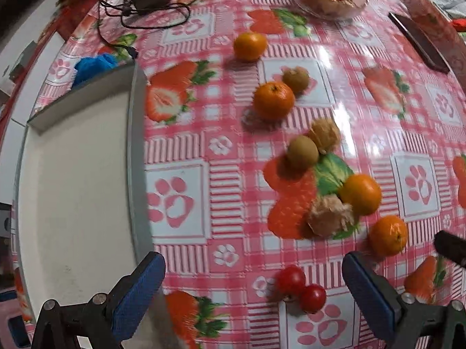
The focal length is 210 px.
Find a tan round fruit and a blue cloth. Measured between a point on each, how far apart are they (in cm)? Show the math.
Tan round fruit: at (302, 154), depth: about 16.1 cm
Blue cloth: at (99, 61), depth: about 17.3 cm
Offset across the image: about 27.1 cm
Depth offset = 17.3 - 16.1 = 1.2 cm
Straight-line distance = sqrt(offset across the image^2 + depth offset^2) = sqrt(27.1^2 + 1.2^2) = 27.1 cm
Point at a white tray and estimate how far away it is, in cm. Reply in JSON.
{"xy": [82, 226], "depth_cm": 16.6}
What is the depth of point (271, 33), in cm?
21.4
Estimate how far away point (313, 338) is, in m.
0.152
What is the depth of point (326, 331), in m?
0.153
